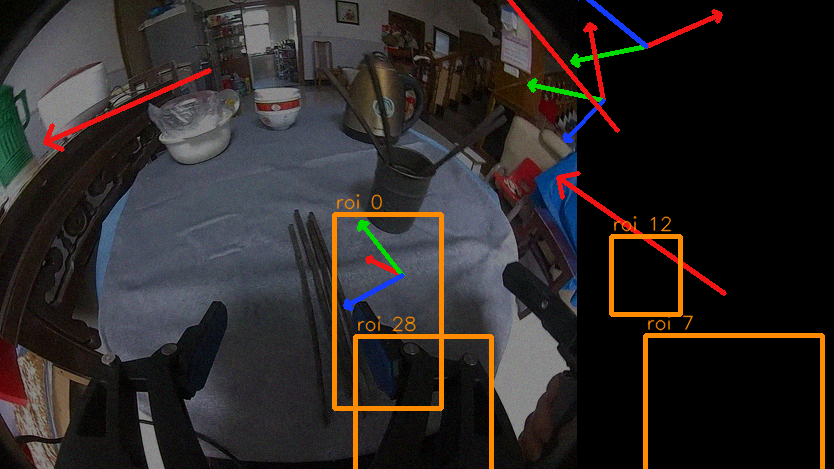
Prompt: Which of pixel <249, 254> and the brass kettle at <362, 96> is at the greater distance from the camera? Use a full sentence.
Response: Checking pixel <249, 254> against the brass kettle at <362, 96>, the farther from the camera turns out to be the brass kettle at <362, 96>.

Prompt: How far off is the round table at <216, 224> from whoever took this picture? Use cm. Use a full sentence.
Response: From the lens, the round table at <216, 224> is about 32.2 centimeters away.

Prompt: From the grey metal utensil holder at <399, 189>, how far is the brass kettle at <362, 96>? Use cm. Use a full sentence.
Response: The Euclidean distance from the grey metal utensil holder at <399, 189> to the brass kettle at <362, 96> measures 32.0 centimeters.

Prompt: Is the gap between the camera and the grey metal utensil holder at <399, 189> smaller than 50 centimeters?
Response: Yep

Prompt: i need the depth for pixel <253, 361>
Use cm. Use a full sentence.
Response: Looking through the camera, pixel <253, 361> is about 19.6 centimeters away.

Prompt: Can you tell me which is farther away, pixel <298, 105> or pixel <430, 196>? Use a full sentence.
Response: Ranking pixel <298, 105> and pixel <430, 196> by depth, the farther comes out as pixel <298, 105>.

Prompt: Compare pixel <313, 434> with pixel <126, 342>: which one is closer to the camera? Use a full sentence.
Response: Between pixel <313, 434> and pixel <126, 342>, the lens is nearest to pixel <313, 434>.

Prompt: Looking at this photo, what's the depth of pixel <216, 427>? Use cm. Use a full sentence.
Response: Looking through the camera, pixel <216, 427> is about 14.9 centimeters away.

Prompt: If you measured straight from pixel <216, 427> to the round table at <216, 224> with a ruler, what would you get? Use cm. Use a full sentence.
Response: Pixel <216, 427> and the round table at <216, 224> sit about 27.1 centimeters from each other.

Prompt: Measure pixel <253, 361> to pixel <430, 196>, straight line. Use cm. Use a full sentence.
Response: Between pixel <253, 361> and pixel <430, 196>, the distance is 38.4 centimeters.

